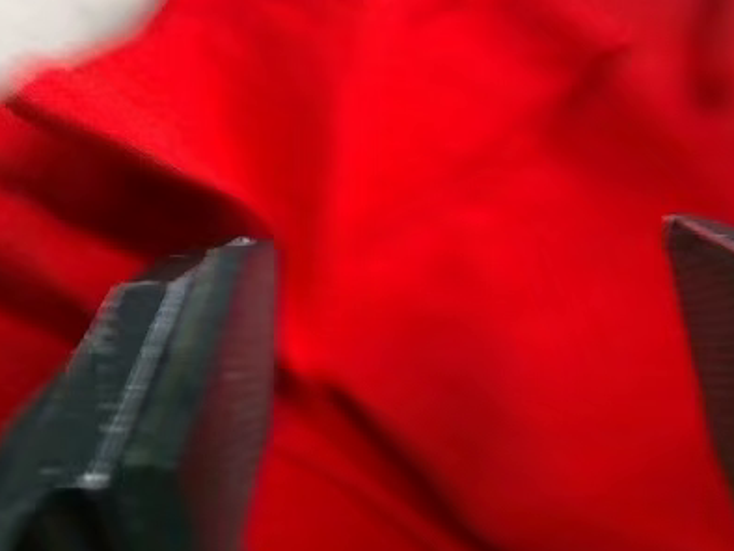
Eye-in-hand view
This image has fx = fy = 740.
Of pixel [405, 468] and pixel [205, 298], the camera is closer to pixel [205, 298].
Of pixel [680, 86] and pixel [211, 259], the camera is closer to pixel [211, 259].
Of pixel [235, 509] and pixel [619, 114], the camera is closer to pixel [235, 509].
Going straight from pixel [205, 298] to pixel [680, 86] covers 173 millimetres.
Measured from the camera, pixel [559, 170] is 170 millimetres away.
